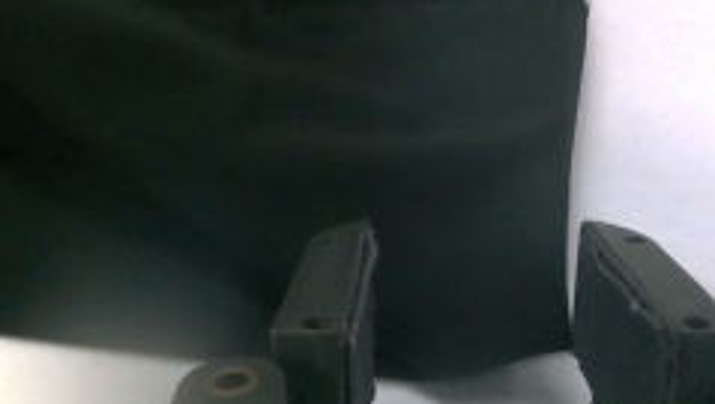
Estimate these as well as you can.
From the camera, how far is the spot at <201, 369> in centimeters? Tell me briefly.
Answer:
It's 7.2 cm away.
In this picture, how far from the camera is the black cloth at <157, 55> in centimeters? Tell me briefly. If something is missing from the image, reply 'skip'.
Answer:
I'd estimate 17.2 cm.
